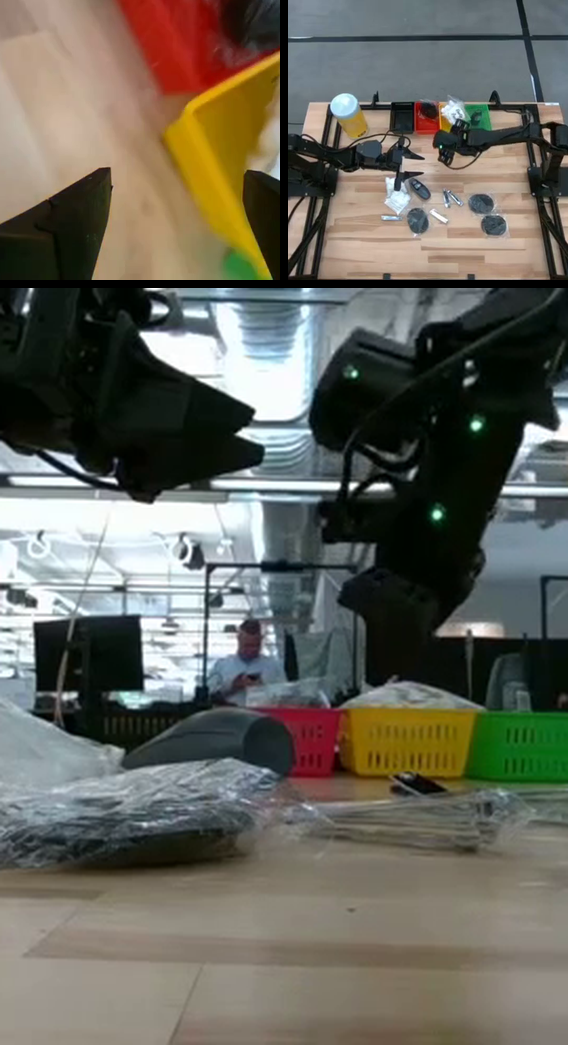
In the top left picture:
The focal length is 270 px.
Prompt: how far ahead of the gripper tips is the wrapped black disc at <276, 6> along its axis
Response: 124 millimetres

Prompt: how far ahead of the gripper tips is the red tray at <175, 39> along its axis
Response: 68 millimetres

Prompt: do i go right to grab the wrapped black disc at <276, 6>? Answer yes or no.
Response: yes

